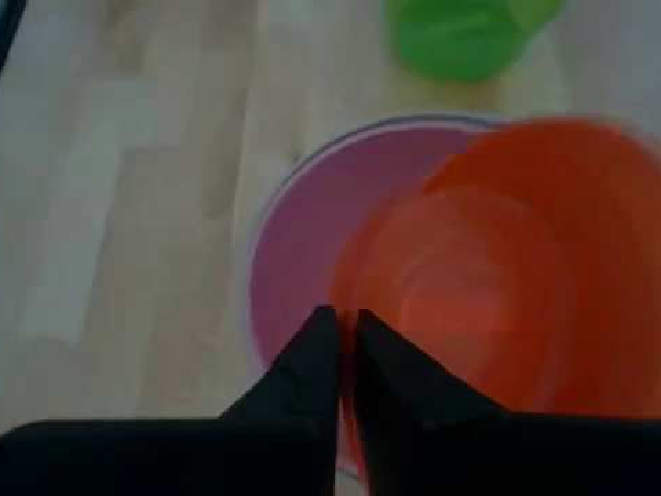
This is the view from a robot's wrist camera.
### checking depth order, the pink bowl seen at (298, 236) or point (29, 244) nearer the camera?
The pink bowl seen at (298, 236)

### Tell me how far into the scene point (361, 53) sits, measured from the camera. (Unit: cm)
33.0 centimetres

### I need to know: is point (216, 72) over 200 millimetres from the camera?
Yes

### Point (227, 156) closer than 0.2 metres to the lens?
No

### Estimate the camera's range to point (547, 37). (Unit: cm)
33.1 centimetres

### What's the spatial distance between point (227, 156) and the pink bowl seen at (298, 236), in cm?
12.1 centimetres

